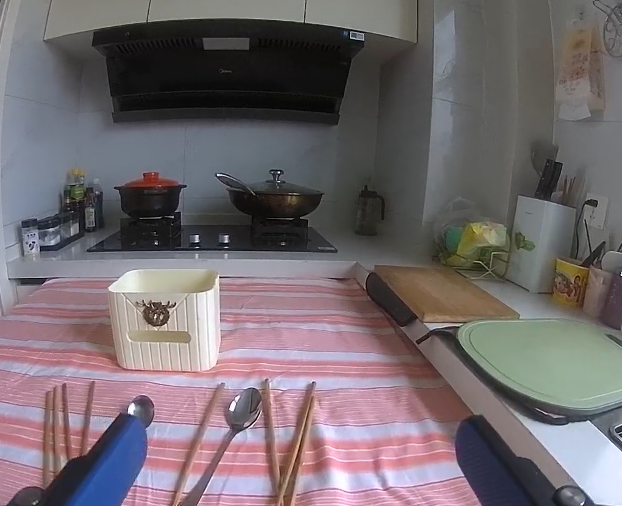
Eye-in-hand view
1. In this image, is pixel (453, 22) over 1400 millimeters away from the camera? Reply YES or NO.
NO.
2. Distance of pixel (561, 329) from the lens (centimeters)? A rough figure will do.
Roughly 59 centimeters.
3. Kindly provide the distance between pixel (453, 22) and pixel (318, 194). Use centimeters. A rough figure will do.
Roughly 76 centimeters.
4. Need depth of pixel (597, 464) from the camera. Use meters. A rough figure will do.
Roughly 0.26 meters.
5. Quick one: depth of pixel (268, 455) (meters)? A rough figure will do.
Roughly 0.37 meters.
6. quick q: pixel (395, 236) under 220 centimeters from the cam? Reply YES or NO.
YES.
